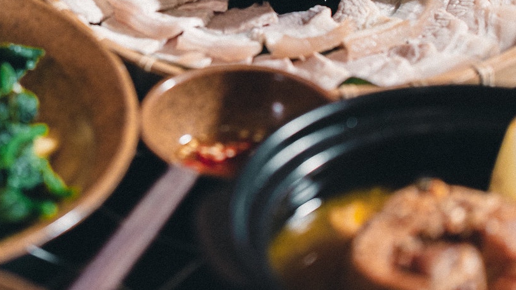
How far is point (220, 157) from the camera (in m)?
1.24
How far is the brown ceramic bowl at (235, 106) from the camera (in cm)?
125.1
